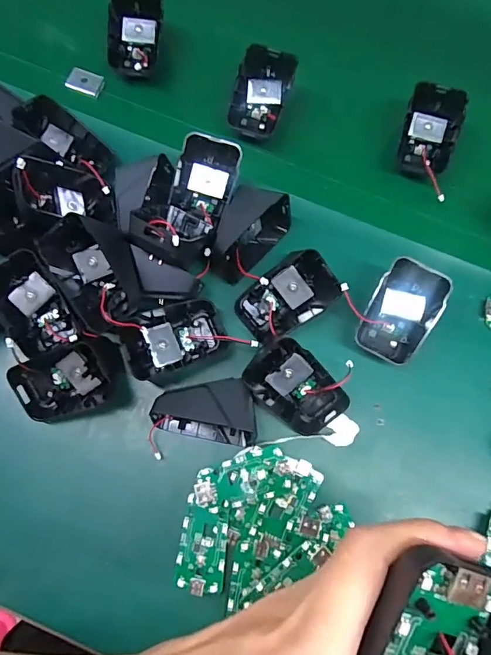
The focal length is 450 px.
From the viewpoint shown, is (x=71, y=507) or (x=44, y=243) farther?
(x=71, y=507)

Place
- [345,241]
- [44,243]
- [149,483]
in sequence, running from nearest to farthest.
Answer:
1. [44,243]
2. [149,483]
3. [345,241]

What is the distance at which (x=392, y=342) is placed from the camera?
1.056ft

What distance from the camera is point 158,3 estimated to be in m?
0.374

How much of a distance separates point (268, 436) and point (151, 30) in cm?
35.5

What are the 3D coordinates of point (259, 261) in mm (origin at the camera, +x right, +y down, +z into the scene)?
(11, -51, 345)

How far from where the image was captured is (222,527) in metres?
0.295

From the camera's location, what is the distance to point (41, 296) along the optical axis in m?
0.315

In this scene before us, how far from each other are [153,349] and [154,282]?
0.045 metres

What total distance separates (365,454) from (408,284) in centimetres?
12.3

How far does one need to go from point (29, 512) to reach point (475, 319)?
1.155 ft

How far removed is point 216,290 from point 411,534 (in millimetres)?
226

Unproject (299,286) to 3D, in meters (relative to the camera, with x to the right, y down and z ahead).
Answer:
(0.038, -0.029, 0.319)

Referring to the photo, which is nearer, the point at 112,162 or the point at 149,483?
the point at 149,483

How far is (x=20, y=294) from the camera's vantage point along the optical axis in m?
0.314

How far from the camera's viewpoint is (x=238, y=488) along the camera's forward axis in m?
0.301

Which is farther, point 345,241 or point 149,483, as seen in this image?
point 345,241

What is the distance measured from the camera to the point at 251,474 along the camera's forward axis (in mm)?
300

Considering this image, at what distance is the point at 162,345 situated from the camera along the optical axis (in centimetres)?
30.9

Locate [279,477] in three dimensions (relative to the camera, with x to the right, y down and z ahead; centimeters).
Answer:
(2.3, 10.1, 30.2)

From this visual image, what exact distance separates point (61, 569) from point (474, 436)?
301 mm

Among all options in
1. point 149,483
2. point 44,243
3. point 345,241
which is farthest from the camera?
point 345,241

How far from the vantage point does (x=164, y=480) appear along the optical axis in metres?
0.309
